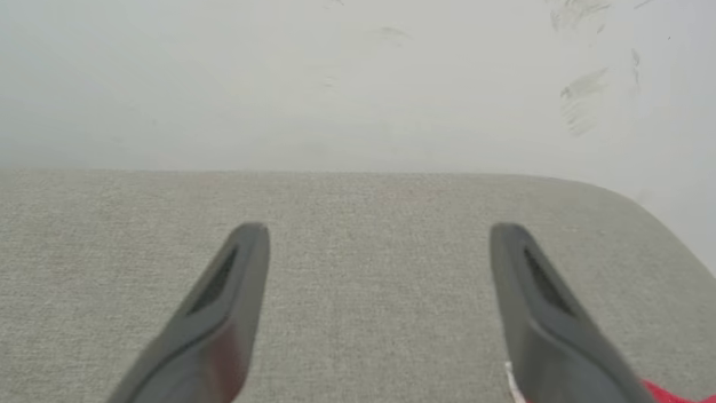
Measured in 3D, the distance from point 639,52 to point 278,159 is 38.6 centimetres.
In this image, the depth of point 639,52 is roughly 55.4 centimetres.
The photo places point 278,159 at a depth of 59.7 centimetres.
The estimated depth of point 359,5 from the camera is 51.8 centimetres.
Of point 683,86 and point 661,362, the one farther from the camera is point 683,86.
From the lens, point 336,258 is about 33.2 centimetres away.
Looking through the camera, point 646,47 is about 55.1 centimetres away.
